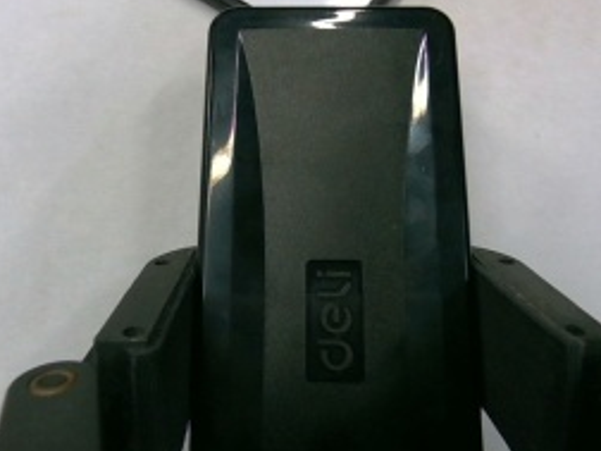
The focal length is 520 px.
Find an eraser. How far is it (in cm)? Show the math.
Location: (335, 275)
Edges: (201, 270), (468, 270)
Apparent size = 468 - 201 = 267 px
Physical size ≈ 4.4 cm
Distance = focal length * physical size / apparent size = 520 * 4.4 / 267 = 8.6 cm
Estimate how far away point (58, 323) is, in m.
0.119
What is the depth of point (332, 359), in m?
0.083
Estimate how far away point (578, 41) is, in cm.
13.1
